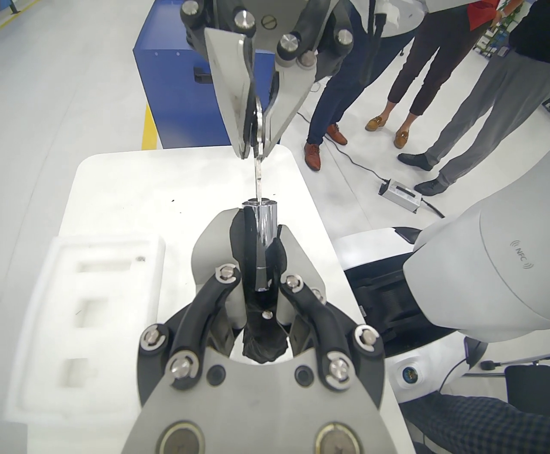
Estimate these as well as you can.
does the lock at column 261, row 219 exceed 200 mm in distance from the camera No.
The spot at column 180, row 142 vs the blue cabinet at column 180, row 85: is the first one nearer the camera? No.
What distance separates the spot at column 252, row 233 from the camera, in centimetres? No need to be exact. ~10 cm.
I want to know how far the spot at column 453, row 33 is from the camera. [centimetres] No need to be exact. ~109 cm.
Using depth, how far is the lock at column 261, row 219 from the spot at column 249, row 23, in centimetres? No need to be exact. ~10 cm.
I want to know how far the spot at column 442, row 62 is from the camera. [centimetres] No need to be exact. ~128 cm.
